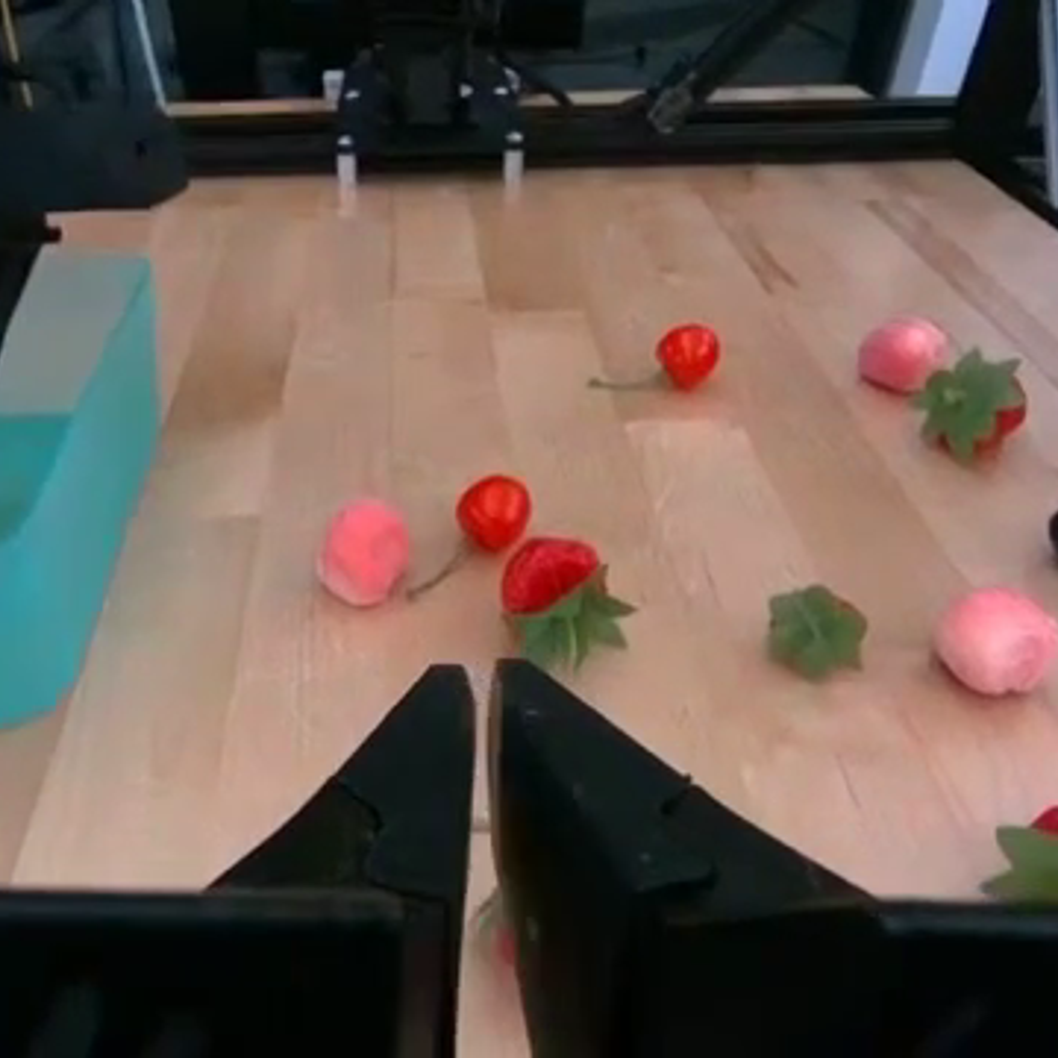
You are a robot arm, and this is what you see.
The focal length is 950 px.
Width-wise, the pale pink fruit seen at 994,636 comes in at 3.0 cm.
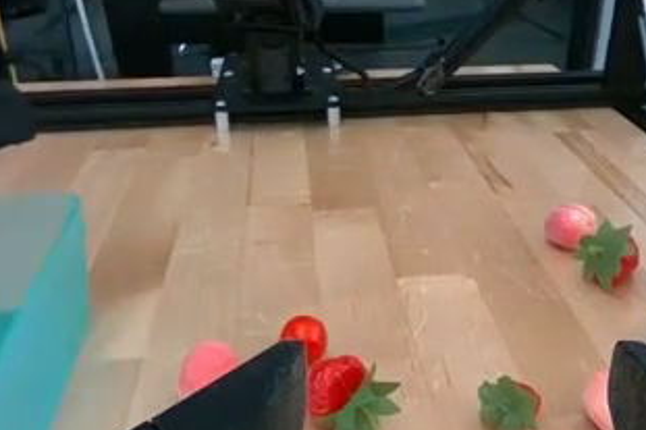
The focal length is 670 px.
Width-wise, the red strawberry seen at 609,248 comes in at 3.5 cm.
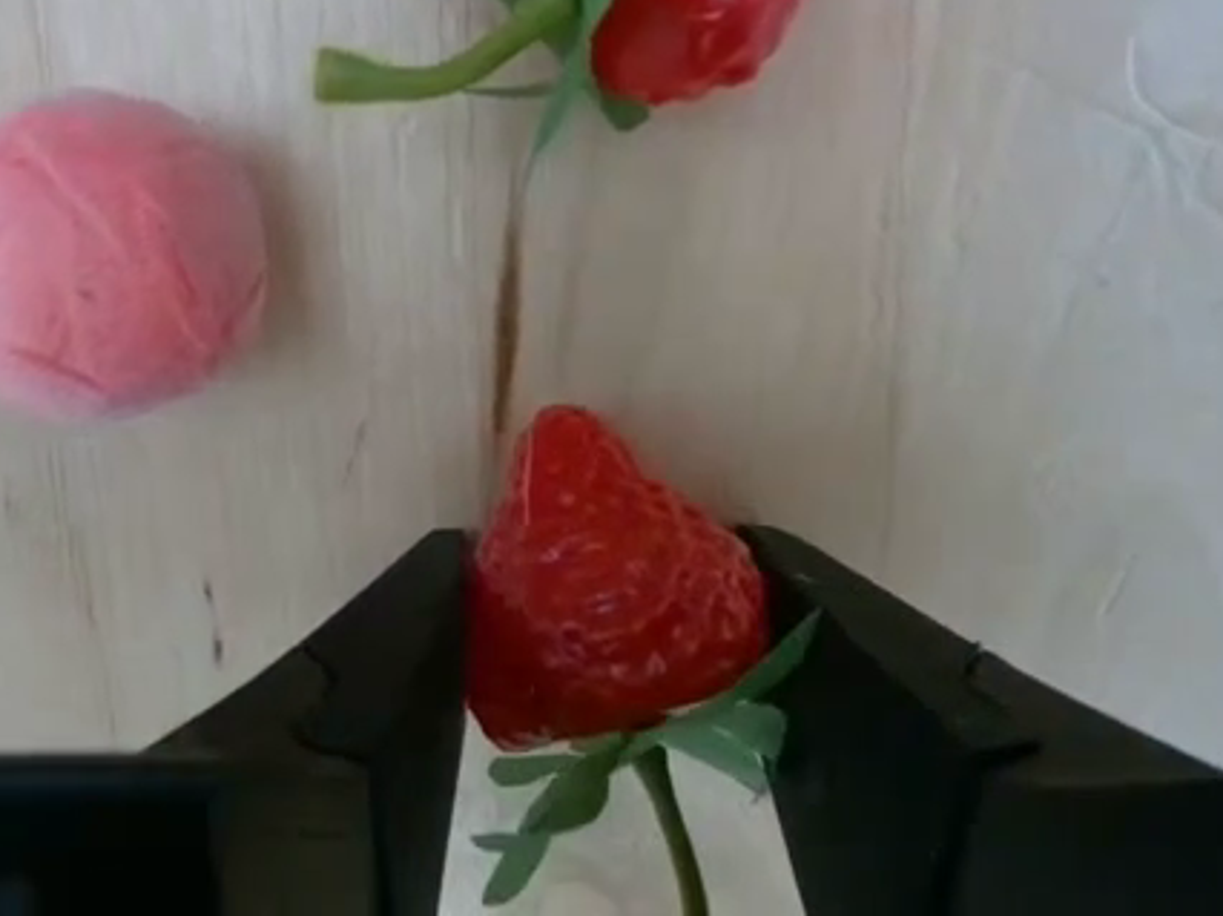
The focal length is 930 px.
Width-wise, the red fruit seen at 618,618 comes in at 2.5 cm.
